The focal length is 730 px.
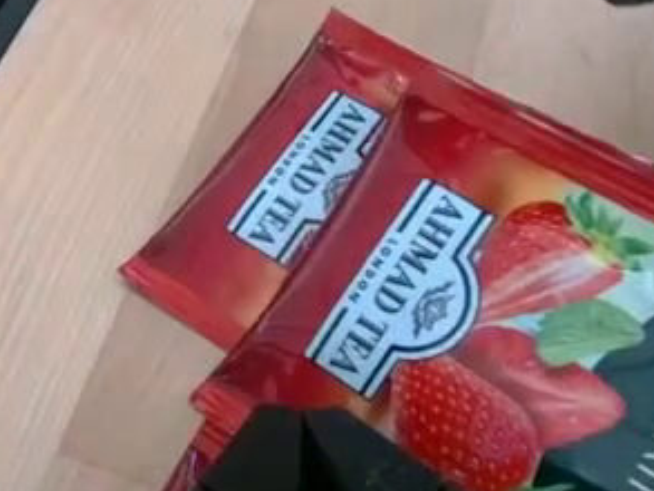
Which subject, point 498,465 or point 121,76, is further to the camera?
point 121,76

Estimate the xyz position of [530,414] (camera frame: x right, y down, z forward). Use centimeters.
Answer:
(2.7, 2.3, 10.1)

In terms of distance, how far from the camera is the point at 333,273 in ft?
0.36

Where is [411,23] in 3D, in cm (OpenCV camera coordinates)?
(1.5, -4.0, 13.7)

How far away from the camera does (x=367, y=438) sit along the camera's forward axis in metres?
0.09

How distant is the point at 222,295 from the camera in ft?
0.35

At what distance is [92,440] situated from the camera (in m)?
0.10

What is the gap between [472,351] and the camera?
4.14 inches

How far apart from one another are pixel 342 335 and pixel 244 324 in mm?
14

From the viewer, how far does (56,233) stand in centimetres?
11.1

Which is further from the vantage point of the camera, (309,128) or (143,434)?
(309,128)

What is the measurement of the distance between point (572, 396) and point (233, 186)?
0.06 metres

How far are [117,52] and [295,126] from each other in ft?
0.12

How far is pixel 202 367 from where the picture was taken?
4.05 inches

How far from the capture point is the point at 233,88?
127mm

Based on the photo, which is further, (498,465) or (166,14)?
(166,14)

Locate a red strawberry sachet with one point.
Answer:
[559, 376]

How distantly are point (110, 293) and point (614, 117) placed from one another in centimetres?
8.9
